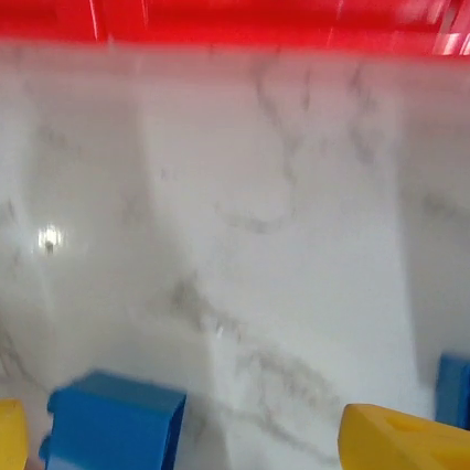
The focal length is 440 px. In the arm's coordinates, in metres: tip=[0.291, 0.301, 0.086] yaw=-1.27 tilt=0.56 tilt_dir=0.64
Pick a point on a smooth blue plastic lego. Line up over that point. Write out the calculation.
Smooth blue plastic lego: pixel (108, 449)
Spot straight below the gripper: (223, 371)
Offset right in the picture ≈ -0.033 m
Offset up in the picture ≈ -0.021 m
Picture right, in the arm's axes = (cos(yaw), sin(yaw)) = (cos(-1.27), sin(-1.27)) = (0.296, -0.955)
Picture up, in the arm's axes = (-sin(yaw), cos(yaw)) = (0.955, 0.296)
Move = offset right · picture right + offset up · picture up = -0.033 · (0.296, -0.955) + (-0.021) · (0.955, 0.296) = (-0.030, 0.025) m
Target = tip + move = (0.291, 0.301) + (-0.030, 0.025) = (0.261, 0.326) m
Distance to move = √((-0.030)² + 0.025²) = 0.039 m
Lined up to begin with (within 0.02 m)? 0.039 ≥ 0.02, so no
